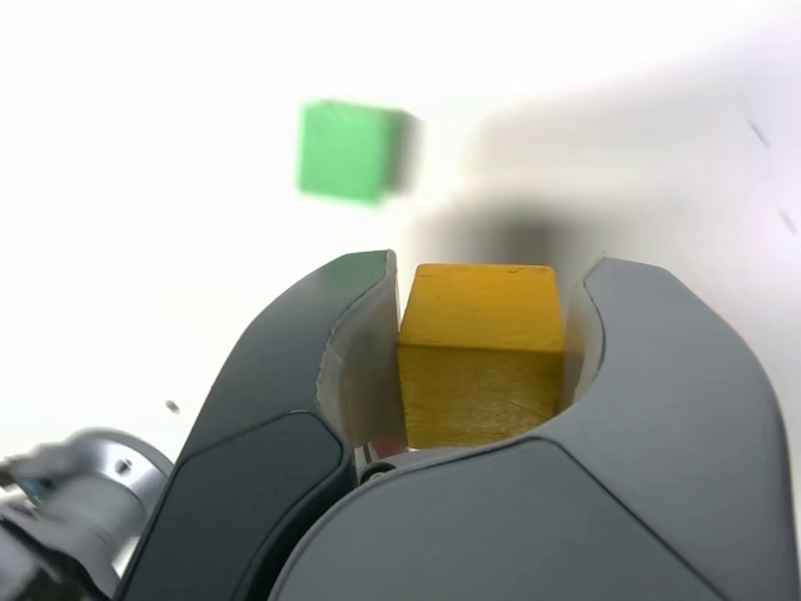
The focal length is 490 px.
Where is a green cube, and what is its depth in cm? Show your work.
Location: (348, 140)
Edge pixels: (301, 144), (395, 159)
Size in the image = sqrt((395 - 301)**2 + (159 - 144)**2) = 95 px
Actual size ~ 4.2 cm
Distance from the camera = focal length * actual size / size in the image = 490 * 4.2 / 95 = 21.7 cm
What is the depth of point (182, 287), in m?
0.295
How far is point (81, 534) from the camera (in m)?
0.311
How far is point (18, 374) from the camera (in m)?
0.347
